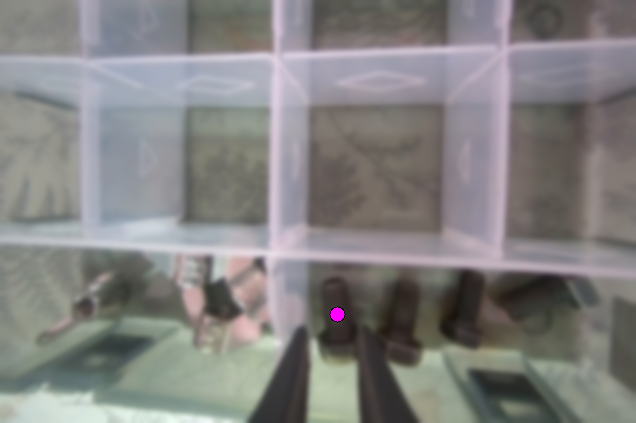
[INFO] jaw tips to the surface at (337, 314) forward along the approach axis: 1 inch.
